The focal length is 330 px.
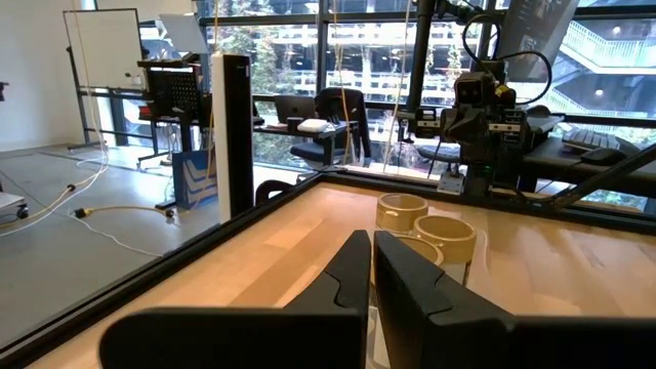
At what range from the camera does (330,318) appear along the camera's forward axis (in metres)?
0.036

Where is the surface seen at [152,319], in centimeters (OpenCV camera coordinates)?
(-1.9, 1.4, 3.5)

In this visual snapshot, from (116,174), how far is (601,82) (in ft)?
16.086

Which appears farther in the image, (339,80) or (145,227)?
(339,80)

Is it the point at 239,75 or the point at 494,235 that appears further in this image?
the point at 239,75

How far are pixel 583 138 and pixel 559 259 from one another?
728mm

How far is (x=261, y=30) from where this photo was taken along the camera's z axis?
3.467 m

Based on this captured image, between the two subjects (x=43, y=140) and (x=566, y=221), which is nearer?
(x=566, y=221)

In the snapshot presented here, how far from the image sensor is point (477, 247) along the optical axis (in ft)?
1.742

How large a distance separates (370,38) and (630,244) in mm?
3018

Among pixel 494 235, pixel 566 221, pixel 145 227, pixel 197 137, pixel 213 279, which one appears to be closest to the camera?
pixel 213 279

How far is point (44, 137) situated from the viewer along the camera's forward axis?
4242mm

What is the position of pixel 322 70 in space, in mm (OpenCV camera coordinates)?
(-89, -1197, 3371)

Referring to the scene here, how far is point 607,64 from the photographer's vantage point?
2.724 m

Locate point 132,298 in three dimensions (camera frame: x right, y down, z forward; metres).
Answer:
(-0.228, 0.128, 0.379)

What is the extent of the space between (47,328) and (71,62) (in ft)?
17.405

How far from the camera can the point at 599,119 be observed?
283.9 centimetres

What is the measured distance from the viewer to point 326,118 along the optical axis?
2768 millimetres

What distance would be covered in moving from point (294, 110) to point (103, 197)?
208.9 centimetres

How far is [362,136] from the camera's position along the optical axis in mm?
3100

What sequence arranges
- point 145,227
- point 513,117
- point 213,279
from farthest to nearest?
point 145,227
point 513,117
point 213,279

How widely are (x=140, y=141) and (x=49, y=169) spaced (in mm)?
1044

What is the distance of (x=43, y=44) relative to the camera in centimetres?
403.7
